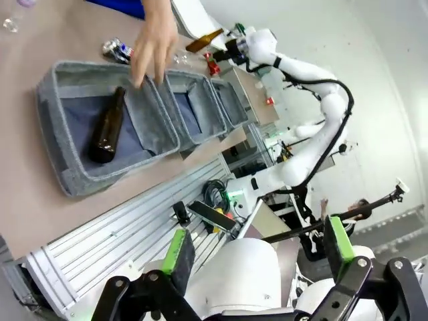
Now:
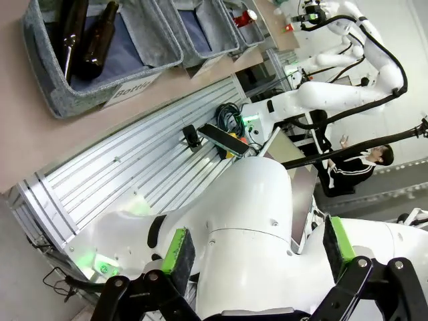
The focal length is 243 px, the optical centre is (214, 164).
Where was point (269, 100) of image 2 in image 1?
[253, 178]
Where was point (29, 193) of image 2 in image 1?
[31, 259]
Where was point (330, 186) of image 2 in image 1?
[313, 251]
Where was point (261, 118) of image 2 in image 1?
[245, 193]
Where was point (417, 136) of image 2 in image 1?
[392, 201]
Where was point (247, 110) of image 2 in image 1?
[232, 185]
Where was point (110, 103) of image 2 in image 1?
[115, 184]
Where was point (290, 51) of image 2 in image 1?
[270, 123]
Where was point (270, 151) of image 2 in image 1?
[254, 224]
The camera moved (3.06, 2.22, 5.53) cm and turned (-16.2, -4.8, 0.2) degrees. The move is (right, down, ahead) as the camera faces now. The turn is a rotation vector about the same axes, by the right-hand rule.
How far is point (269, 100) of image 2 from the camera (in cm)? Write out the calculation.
Match in image 1: (253, 178)
Lens distortion: small
With the camera's turn undone = (253, 178) rotated by (16.2, 4.8, -0.2) degrees = (276, 108)
Parallax in y = 108 - 100 = 8 px, too small to triangulate
Depth by eye ~ 98.8 cm
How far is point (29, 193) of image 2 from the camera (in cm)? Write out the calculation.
Match in image 1: (31, 259)
Lens distortion: too large to triangulate
Depth by eye ~ 37.8 cm
